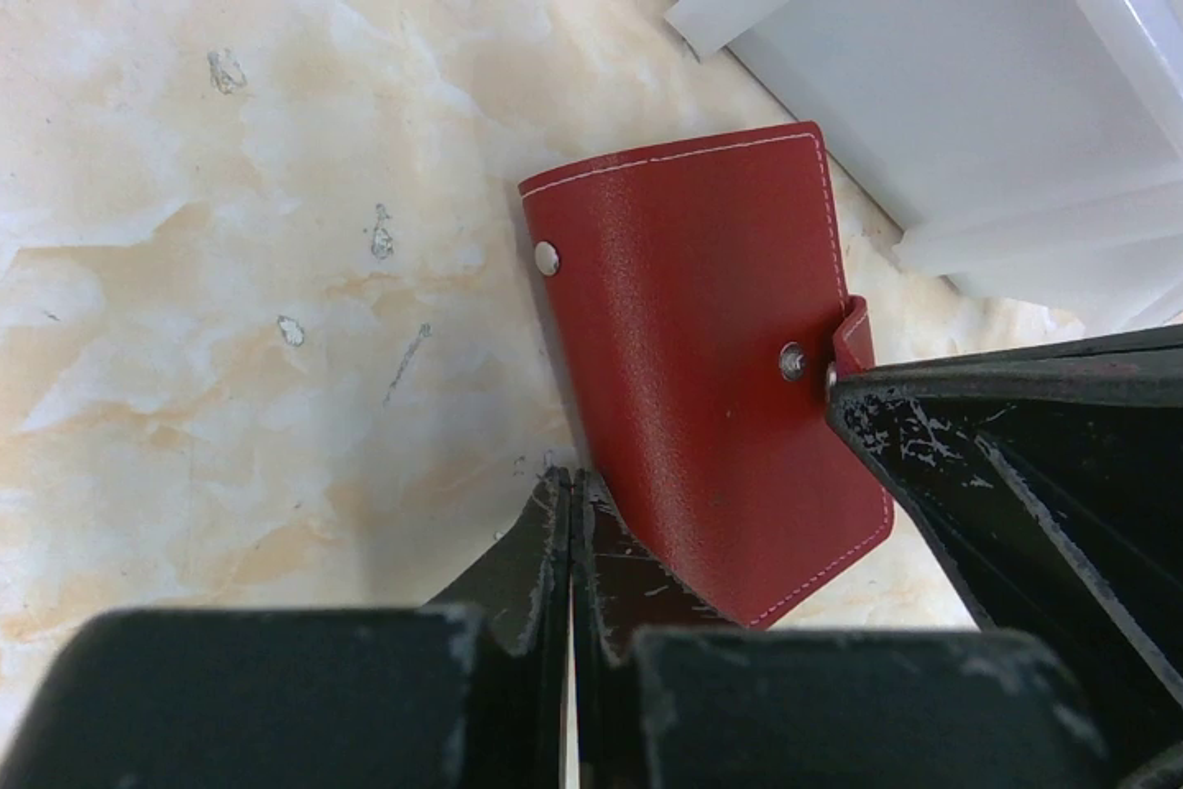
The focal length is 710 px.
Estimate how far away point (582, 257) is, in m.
0.138
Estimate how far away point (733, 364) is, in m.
0.150
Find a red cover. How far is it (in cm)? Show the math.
Location: (689, 226)
Endpoints: (665, 145), (785, 610)
Size in the image = √((785 − 665)² + (610 − 145)²) = 480 px
True size ≈ 10.5 cm
Distance from the camera = focal length × true size / size in the image = 710 × 10.5 / 480 = 15.5 cm
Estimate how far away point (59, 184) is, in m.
0.115
